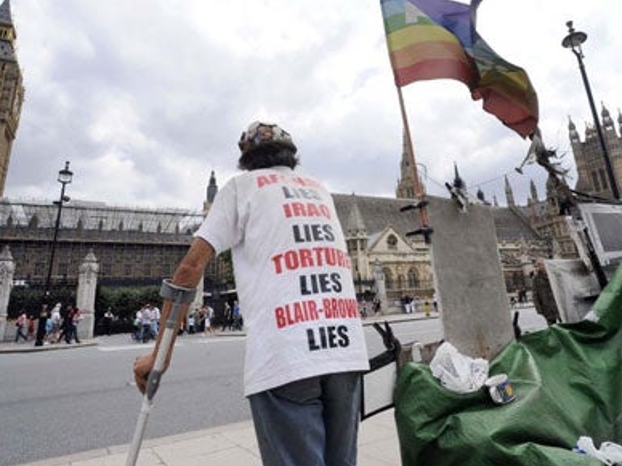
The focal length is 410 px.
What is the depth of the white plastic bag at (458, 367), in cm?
235.4
